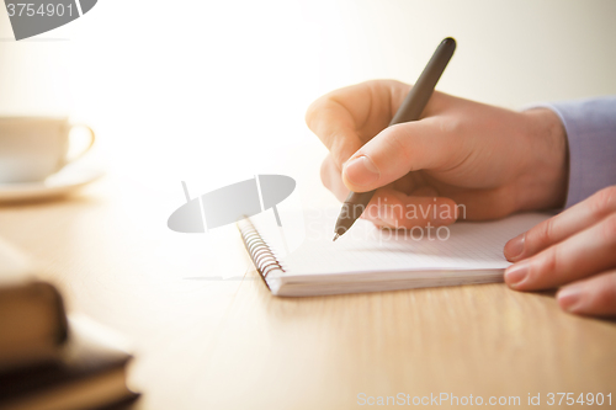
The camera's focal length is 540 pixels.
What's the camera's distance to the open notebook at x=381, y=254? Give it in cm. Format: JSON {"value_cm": 28.5}
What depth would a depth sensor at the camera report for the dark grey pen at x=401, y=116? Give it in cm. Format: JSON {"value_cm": 34.7}
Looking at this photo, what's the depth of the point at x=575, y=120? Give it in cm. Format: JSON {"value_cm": 39.8}
